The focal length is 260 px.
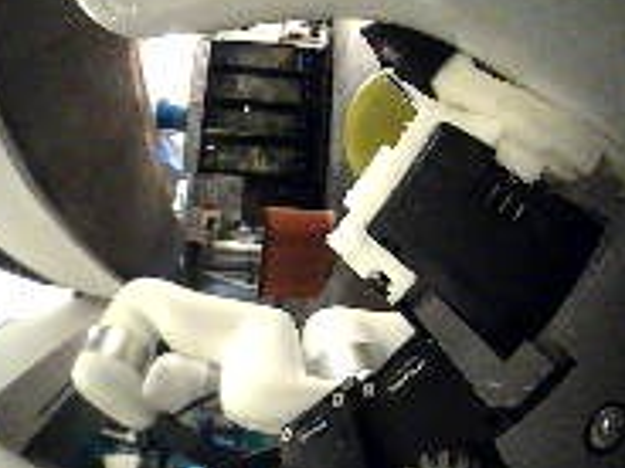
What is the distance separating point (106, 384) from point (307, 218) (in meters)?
2.664

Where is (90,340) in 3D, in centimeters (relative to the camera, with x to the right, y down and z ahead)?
(-27.1, 14.2, 23.9)

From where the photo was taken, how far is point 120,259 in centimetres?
233.0

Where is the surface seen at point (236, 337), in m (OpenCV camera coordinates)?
(-0.084, 0.120, 0.279)

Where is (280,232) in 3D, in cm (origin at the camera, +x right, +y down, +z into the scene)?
(-32.8, -1.5, 266.4)

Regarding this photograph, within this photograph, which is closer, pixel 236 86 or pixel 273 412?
pixel 273 412

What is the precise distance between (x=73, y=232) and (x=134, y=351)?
6.640ft

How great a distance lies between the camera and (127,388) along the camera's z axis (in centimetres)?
22.3

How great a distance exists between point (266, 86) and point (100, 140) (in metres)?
2.254

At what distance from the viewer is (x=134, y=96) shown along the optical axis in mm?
1962

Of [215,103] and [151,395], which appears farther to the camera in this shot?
[215,103]

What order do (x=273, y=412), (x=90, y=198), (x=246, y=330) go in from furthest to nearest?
1. (x=90, y=198)
2. (x=246, y=330)
3. (x=273, y=412)

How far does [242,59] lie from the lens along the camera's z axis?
115.52 inches

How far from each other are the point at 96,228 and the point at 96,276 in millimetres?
678

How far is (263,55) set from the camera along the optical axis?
9.800 ft

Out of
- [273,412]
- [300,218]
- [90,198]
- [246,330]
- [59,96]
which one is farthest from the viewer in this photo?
[300,218]

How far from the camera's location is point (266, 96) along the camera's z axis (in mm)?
3152

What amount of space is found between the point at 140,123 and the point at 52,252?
1615mm

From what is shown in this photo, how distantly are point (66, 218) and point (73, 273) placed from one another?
45.13 inches

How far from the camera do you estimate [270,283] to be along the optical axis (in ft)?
10.165

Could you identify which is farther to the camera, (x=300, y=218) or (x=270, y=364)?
(x=300, y=218)

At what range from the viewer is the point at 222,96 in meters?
3.001

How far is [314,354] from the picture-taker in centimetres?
33.4
